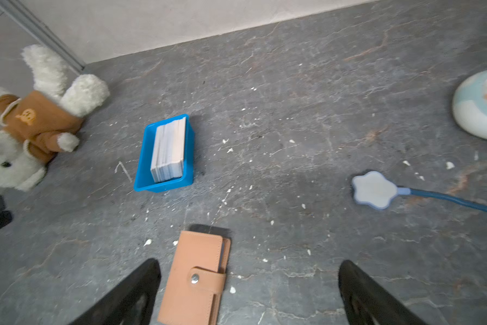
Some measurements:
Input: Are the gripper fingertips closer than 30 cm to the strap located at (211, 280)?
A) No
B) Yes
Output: B
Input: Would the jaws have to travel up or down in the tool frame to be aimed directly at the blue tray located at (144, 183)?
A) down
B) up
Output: A
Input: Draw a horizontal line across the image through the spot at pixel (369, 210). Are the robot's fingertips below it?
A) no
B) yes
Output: B
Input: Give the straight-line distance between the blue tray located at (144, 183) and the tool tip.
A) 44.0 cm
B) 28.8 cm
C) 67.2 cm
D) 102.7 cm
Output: B
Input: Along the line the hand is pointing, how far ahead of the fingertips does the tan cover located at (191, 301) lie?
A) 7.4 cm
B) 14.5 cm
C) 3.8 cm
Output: A
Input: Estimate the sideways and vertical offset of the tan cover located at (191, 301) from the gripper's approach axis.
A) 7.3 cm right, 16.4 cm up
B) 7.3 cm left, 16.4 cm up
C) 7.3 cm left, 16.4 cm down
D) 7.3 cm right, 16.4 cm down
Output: C
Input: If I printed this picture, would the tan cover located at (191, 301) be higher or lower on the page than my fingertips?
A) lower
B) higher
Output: A
